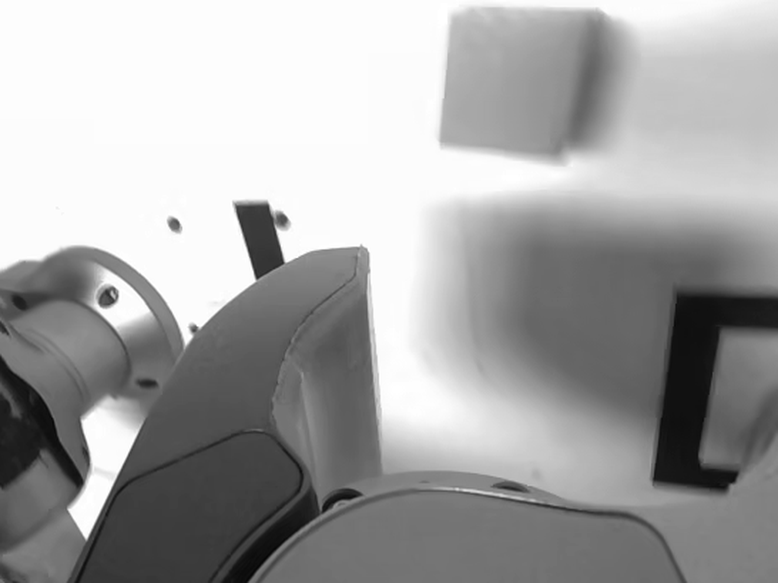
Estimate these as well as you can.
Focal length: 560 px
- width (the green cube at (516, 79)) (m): 0.04
